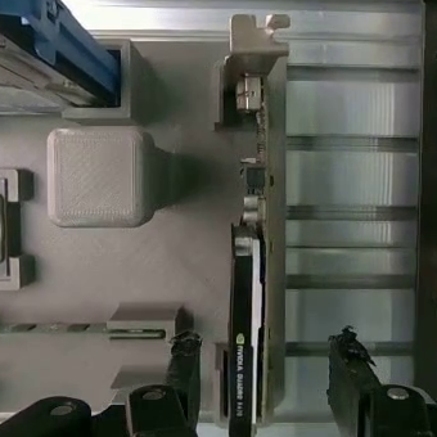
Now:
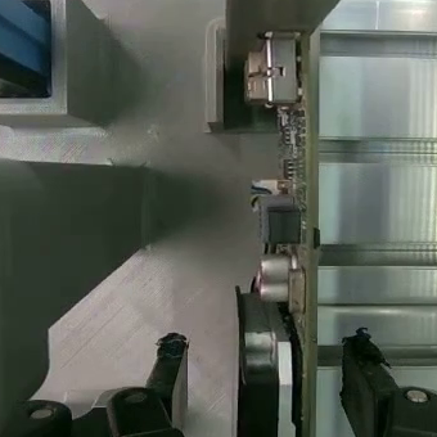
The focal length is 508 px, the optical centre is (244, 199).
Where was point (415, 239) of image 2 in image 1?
[352, 203]
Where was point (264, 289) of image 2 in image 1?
[245, 215]
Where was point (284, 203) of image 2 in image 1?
[257, 166]
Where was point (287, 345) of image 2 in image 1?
[257, 241]
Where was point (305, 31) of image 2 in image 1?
[264, 73]
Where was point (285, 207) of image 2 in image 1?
[257, 167]
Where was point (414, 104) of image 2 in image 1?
[349, 112]
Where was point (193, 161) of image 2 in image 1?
[203, 149]
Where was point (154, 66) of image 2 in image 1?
[178, 87]
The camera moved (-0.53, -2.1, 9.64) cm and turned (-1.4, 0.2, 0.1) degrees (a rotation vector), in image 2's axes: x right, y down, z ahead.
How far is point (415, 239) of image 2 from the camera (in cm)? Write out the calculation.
In image 1: (352, 203)
Lens distortion: small
Without the rotation = (352, 203) rotated by (1.4, -0.2, -0.1) degrees = (350, 190)
Disparity in x = 350 - 415 = -65 px
Pixels from centre = 350 - 244 = 106 px
Depth = (focal length * move right - pixels from centre * move ahead) / disparity = (508 * (-0.53) - 106 * 9.64) / (-65) = (-269.24 - 1021.84) / (-65) = -1291.08 / (-65) = 19.9 cm
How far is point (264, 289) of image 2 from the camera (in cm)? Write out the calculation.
In image 1: (245, 215)
Lens distortion: small
Without the rotation = (245, 215) rotated by (1.4, -0.2, -0.1) degrees = (243, 203)
Disparity in y = 203 - 289 = -86 px
Pixels from centre = 203 - 199 = 4 px
Depth = (focal length * move down - pixels from centre * move ahead) / disparity = (508 * (-2.1) - 4 * 9.64) / (-86) = (-1066.8 - 38.56) / (-86) = -1105.36 / (-86) = 12.9 cm
